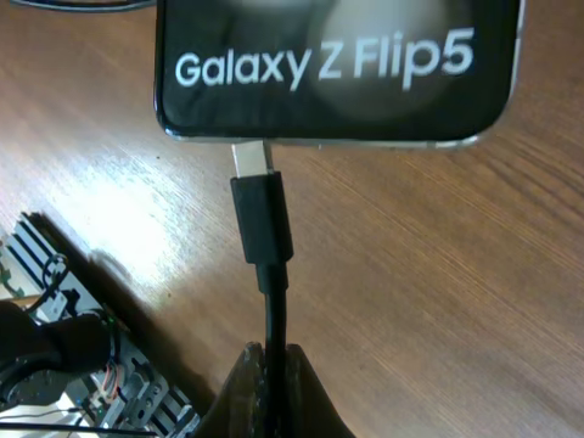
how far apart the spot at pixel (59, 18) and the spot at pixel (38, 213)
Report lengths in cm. 25.3 centimetres
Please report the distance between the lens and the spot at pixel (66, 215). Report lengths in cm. 48.4 centimetres
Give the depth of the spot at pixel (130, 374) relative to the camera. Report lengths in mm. 395 millimetres
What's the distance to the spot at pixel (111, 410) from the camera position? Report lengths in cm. 38.7 centimetres
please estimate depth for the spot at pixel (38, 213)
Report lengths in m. 0.505 metres
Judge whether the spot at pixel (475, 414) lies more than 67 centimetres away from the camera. no
